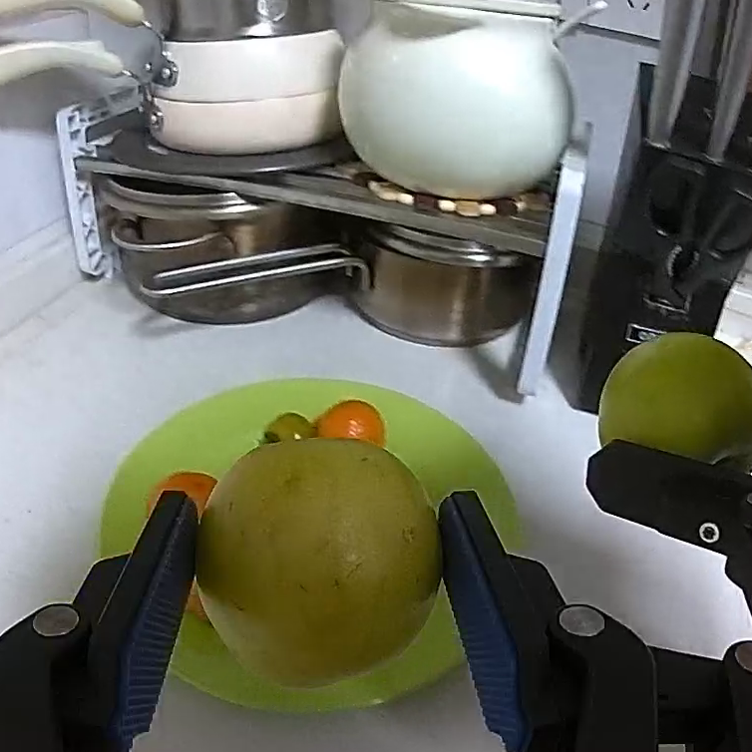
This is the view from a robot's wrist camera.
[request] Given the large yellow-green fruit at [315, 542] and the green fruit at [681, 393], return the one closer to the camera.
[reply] the large yellow-green fruit
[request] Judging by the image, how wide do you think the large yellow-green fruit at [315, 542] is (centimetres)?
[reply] roughly 4.6 cm
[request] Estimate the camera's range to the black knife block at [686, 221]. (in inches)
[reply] roughly 11.7 in
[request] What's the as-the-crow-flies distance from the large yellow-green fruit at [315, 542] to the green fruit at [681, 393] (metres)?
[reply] roughly 0.095 m
